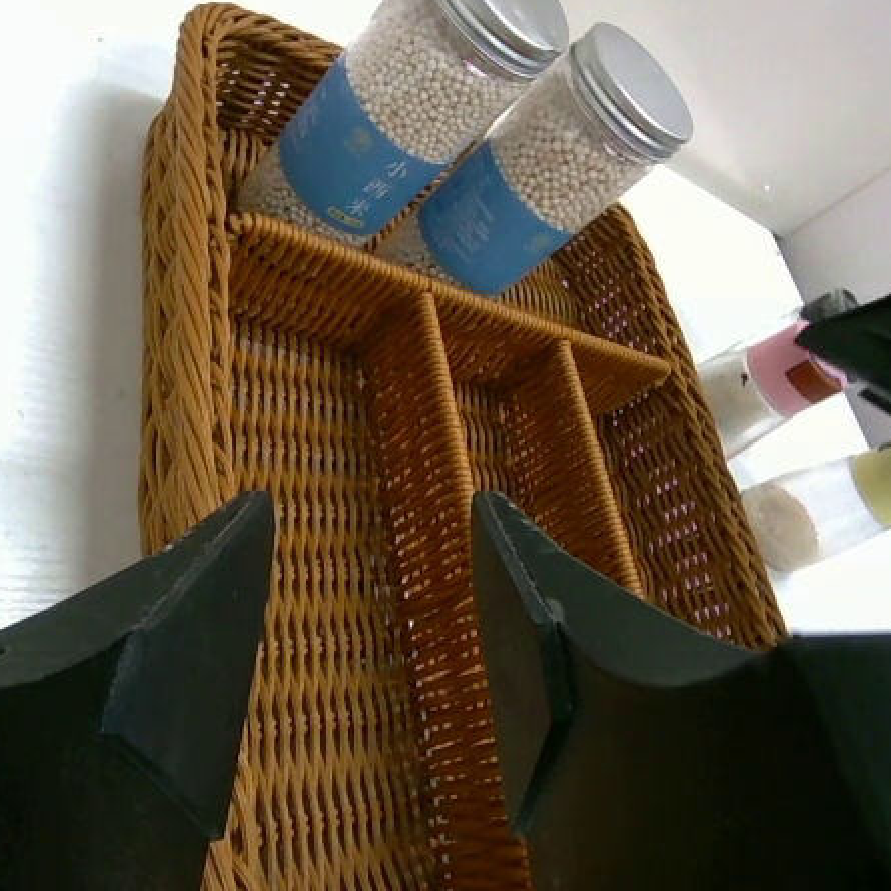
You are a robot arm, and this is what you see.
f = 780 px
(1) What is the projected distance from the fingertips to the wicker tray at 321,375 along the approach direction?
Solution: 14.8 centimeters forward.
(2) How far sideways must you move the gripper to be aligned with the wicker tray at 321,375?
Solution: 2.7 centimeters left or so.
